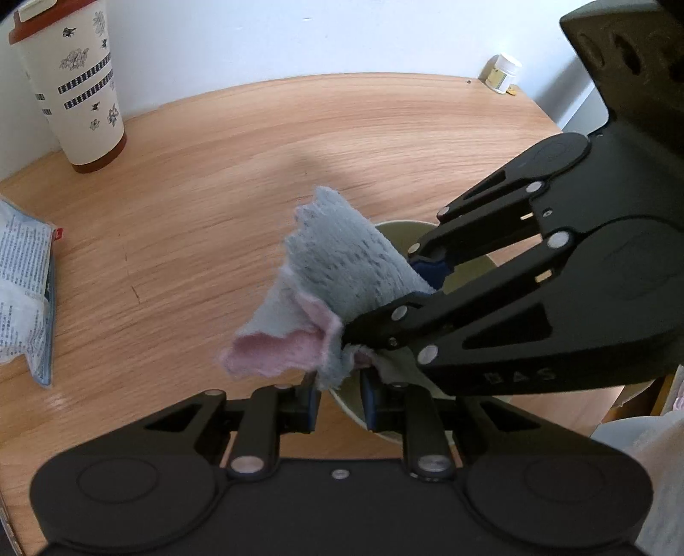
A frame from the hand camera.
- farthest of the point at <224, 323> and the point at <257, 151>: the point at <257, 151>
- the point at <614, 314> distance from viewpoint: 5.0 centimeters
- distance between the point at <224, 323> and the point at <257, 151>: 16.2 centimeters
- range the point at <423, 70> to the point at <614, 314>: 48.1 centimeters
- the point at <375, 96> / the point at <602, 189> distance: 33.2 centimeters
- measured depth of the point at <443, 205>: 28.1 centimeters
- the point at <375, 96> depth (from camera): 33.6 centimeters
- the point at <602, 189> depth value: 7.7 centimeters
